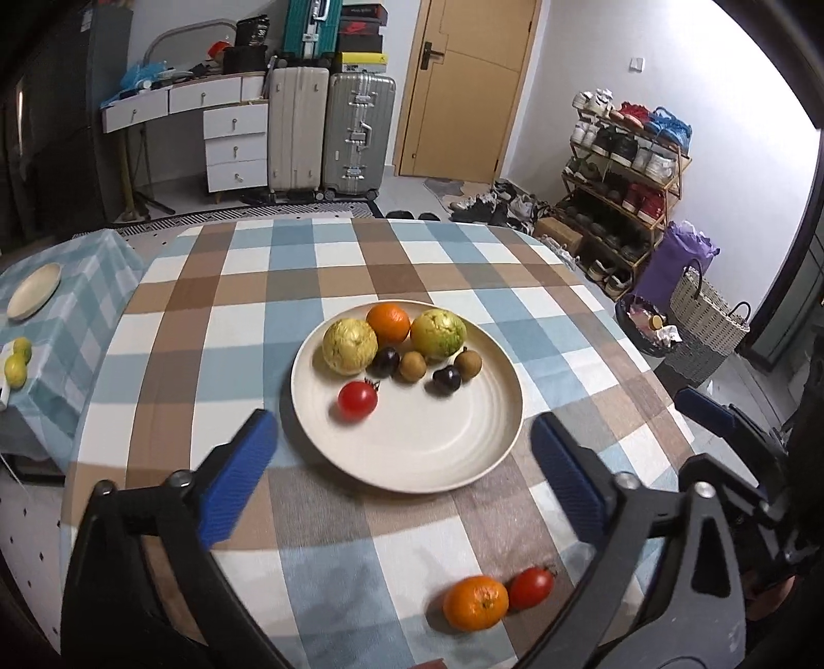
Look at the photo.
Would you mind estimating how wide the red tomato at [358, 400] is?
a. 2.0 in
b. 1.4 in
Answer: b.
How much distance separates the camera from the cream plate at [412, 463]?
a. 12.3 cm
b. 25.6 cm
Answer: b.
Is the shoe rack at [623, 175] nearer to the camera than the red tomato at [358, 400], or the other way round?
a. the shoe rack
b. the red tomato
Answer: b.
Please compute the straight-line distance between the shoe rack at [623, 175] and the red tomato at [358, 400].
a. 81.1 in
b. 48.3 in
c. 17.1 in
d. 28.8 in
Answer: a.
